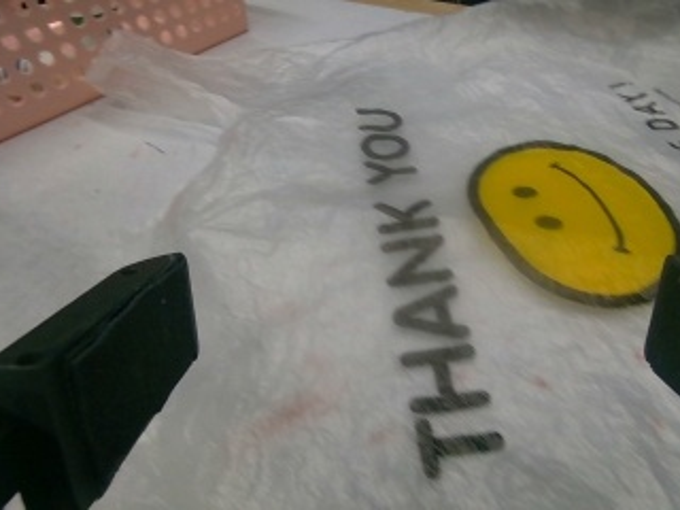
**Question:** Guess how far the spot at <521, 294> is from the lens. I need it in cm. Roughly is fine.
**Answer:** 18 centimetres.

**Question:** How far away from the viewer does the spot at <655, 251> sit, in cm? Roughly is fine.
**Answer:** 18 centimetres.

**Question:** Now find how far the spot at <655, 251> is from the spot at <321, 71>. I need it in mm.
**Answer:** 258 millimetres.

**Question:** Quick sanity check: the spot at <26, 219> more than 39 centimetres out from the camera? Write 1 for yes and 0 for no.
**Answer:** 0

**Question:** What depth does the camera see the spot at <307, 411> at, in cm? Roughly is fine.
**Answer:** 16 centimetres.

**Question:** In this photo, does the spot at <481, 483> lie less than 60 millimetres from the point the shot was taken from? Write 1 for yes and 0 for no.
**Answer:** 0

